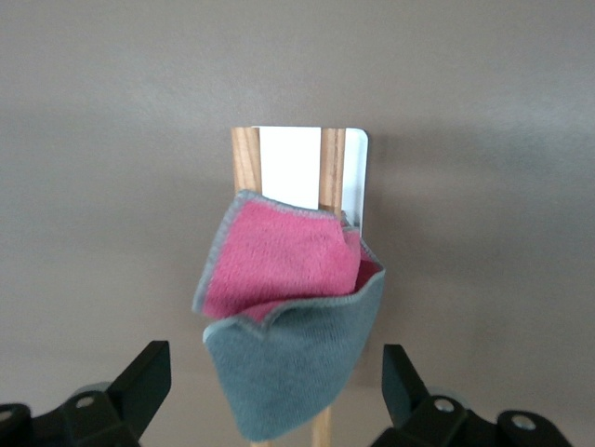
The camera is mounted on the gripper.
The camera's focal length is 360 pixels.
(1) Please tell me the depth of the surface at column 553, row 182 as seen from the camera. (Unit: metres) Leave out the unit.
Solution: 0.300
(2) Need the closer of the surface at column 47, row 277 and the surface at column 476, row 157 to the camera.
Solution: surface at column 476, row 157
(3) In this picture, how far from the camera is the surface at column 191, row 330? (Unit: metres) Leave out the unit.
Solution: 0.373
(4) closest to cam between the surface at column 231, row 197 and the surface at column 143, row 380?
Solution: surface at column 143, row 380
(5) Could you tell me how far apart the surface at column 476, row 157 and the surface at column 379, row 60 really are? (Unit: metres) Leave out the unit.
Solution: 0.114
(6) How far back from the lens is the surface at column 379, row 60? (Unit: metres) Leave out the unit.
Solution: 0.291
